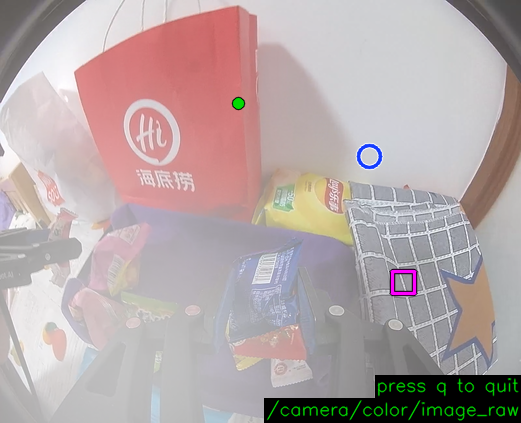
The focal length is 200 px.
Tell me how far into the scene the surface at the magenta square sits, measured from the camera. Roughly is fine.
20 cm

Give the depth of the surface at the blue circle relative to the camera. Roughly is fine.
28 cm

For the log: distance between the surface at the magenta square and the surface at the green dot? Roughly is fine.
27 cm

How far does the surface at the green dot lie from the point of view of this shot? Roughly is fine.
15 cm

